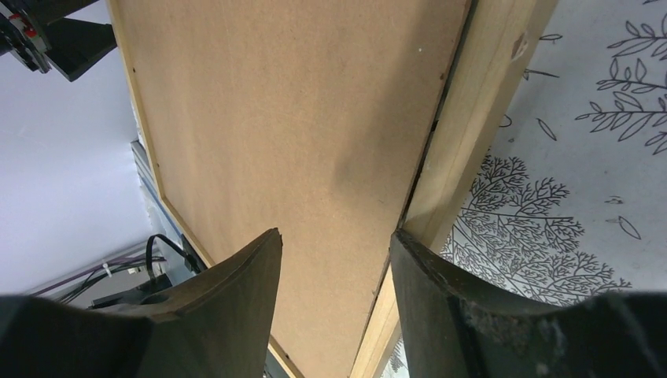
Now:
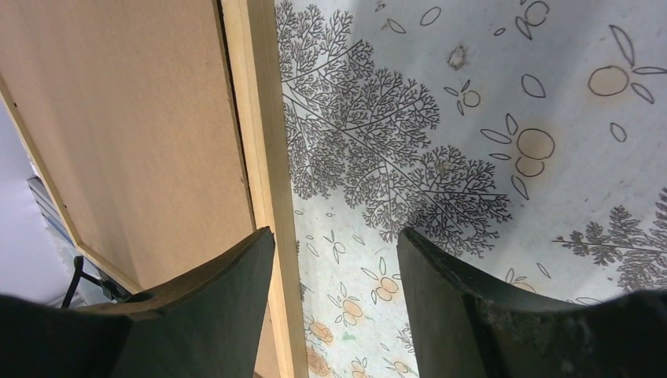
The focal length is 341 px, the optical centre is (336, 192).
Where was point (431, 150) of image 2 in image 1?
hidden
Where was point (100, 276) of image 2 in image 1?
[182, 246]
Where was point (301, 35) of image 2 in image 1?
[492, 178]
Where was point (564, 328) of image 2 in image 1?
on the gripper
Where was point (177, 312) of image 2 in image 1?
on the gripper
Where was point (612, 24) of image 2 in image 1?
out of view
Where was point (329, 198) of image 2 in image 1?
hidden
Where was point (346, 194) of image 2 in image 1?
hidden
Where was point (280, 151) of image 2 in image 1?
hidden
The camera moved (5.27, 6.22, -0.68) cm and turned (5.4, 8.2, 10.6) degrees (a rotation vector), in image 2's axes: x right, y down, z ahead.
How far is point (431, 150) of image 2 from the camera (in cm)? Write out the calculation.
Same point in image 1: hidden, so can't triangulate
Depth by eye ~ 12.8 cm
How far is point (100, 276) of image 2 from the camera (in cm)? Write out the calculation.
Same point in image 1: (182, 246)
Lens distortion: small
Without the rotation = (182, 246) rotated by (-5.4, -8.2, -10.6) degrees = (132, 321)
Parallax in y = 321 - 276 = 45 px
Pixels from centre = 321 - 192 = 129 px
Depth = (focal length * move down - pixels from centre * move ahead) / parallax = (341 * 6.22 - 129 * (-0.68)) / 45 = (2121.02 - (-87.72)) / 45 = 2208.74 / 45 = 49.1 cm
